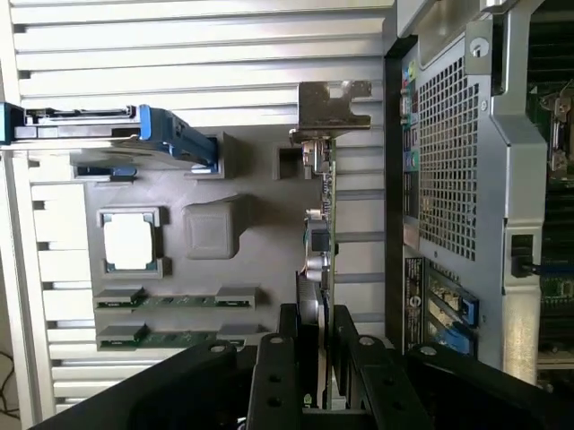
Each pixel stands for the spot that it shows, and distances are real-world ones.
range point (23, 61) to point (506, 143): 39.8 cm.
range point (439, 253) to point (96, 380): 34.8 cm.
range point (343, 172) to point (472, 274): 16.3 cm.
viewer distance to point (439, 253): 23.2 cm.
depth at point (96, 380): 35.4 cm.
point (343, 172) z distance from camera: 32.5 cm.
